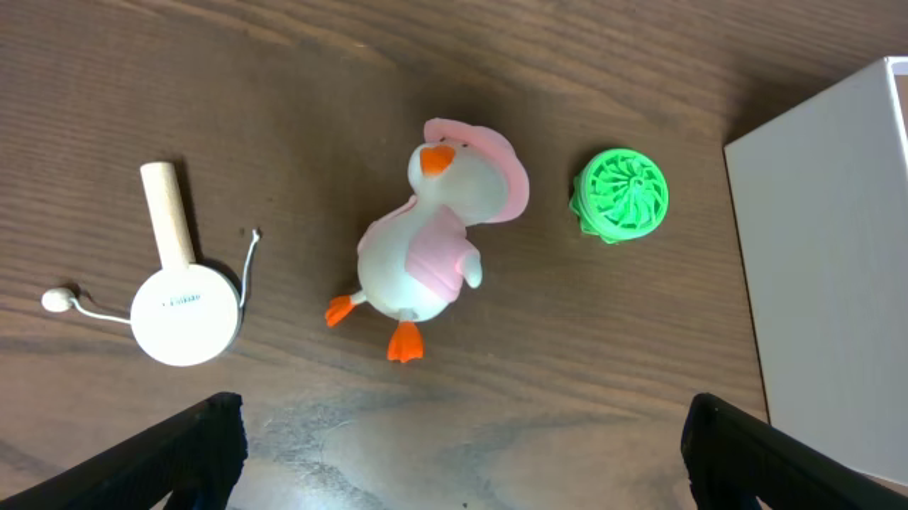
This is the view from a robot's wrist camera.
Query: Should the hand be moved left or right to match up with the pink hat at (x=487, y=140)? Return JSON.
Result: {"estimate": "right"}
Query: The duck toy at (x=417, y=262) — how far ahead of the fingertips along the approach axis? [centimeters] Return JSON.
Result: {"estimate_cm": 11.5}
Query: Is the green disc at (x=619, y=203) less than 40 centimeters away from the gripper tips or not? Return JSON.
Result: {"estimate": true}
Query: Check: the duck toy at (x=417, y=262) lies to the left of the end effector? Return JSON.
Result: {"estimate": true}
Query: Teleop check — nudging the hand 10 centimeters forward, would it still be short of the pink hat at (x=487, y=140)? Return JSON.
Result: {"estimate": true}
